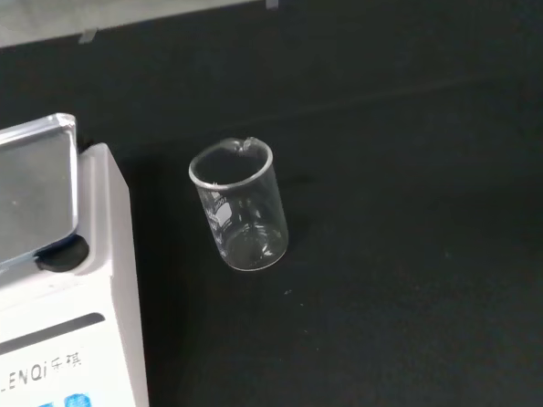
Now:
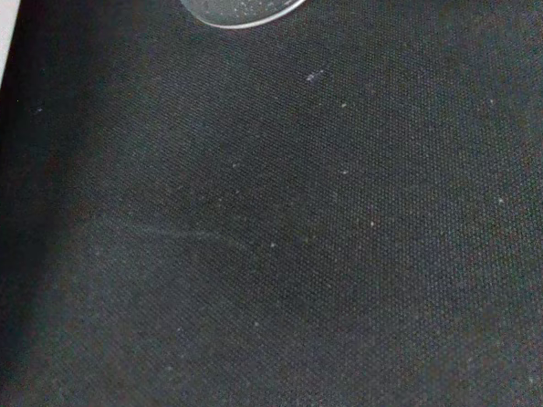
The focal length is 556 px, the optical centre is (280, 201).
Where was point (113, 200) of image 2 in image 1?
[207, 348]
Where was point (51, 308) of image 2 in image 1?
[189, 394]
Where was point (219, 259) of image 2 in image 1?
[260, 367]
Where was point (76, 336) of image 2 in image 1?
[204, 403]
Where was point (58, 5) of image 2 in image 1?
[152, 257]
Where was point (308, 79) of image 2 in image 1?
[285, 293]
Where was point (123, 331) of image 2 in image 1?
[225, 399]
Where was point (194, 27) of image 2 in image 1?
[229, 270]
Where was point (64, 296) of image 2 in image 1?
[194, 389]
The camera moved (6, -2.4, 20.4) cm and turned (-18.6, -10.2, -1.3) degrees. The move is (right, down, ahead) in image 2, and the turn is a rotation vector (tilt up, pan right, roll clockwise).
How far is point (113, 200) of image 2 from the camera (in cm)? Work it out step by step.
Same point in image 1: (207, 348)
Lens distortion: small
Without the rotation = (207, 348) rotated by (18.6, 10.2, 1.3) degrees = (307, 163)
Parallax in x = 307 − 113 = 194 px
Pixels from centre = 307 − 280 = 27 px
Depth = (focal length × move right − pixels from centre × move ahead) ÷ parallax = (556 × 6 − 27 × 20.4) ÷ 194 = (3336 − 550.8) ÷ 194 = 2785.2 ÷ 194 = 14.4 cm
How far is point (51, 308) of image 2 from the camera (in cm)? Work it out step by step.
Same point in image 1: (189, 394)
Lens distortion: small
Without the rotation = (189, 394) rotated by (18.6, 10.2, 1.3) degrees = (290, 204)
Parallax in x = 290 − 51 = 239 px
Pixels from centre = 290 − 280 = 10 px
Depth = (focal length × move right − pixels from centre × move ahead) ÷ parallax = (556 × 6 − 10 × 20.4) ÷ 239 = (3336 − 204) ÷ 239 = 3132 ÷ 239 = 13.1 cm
